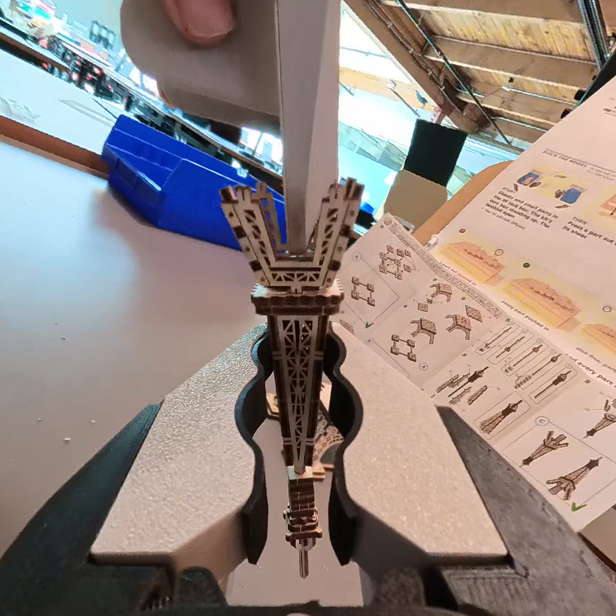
Operator: distance camera the surface at (603, 355)
I need it in metres. Tell me briefly.
Robot: Close to 0.368 meters.
Operator: Say the depth of the surface at (396, 343). I need it in metres. Tell me briefly.
Robot: The camera is 0.422 meters from the surface at (396, 343).
Operator: Quick sanity check: the surface at (60, 144) more than 0.53 meters out from the camera? Return a boolean.
Robot: True
Operator: Give me the range from the camera to the surface at (412, 209). I need it in metres. Tell me briefly.
Robot: The surface at (412, 209) sits about 2.146 meters away.
Operator: Give the depth of the surface at (13, 517) relative to the camera. I need it in metres. Tell me briefly.
Robot: Roughly 0.145 meters.
